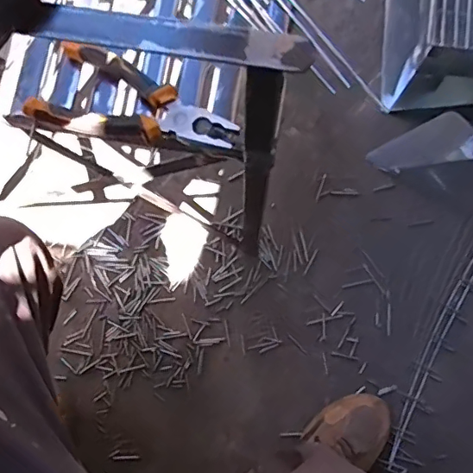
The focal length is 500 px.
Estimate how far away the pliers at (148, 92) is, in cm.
46.3
